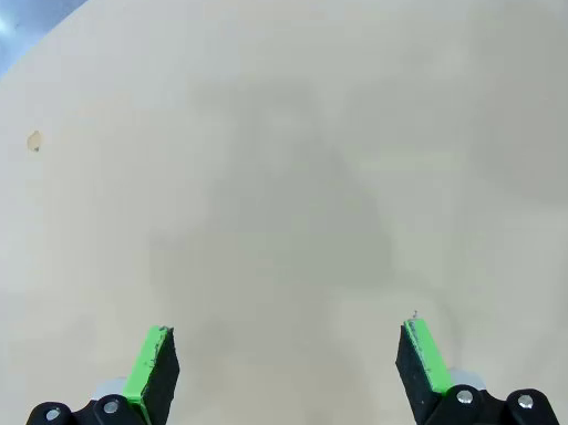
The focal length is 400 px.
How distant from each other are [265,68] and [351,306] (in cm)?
17.2

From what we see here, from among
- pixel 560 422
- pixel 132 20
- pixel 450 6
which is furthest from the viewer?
pixel 132 20

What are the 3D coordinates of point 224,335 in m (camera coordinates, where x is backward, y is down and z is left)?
(-0.250, 0.080, 0.039)

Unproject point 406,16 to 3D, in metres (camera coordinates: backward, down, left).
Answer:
(-0.266, -0.147, -0.091)

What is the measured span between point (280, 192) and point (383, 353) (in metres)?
0.123

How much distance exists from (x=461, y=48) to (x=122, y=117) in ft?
0.840

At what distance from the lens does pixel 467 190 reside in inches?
9.63

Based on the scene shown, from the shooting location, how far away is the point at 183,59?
0.917ft

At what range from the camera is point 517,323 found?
0.229 metres

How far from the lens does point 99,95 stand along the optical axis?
0.284 m

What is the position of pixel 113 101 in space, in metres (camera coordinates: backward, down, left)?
(-0.282, -0.086, 0.131)

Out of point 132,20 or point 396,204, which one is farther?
point 132,20

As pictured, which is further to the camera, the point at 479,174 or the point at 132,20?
the point at 132,20

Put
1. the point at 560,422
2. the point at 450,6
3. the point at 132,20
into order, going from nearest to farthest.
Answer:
the point at 560,422
the point at 450,6
the point at 132,20

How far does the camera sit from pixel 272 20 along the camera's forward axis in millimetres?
276

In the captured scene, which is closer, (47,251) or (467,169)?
(467,169)

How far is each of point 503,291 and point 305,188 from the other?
0.148 m

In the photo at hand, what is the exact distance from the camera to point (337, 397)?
236 millimetres

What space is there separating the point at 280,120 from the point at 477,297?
175 millimetres

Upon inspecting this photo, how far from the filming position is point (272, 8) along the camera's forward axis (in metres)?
0.278

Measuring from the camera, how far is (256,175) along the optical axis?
26.1 centimetres

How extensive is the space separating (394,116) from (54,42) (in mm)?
298

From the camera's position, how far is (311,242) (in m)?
0.252
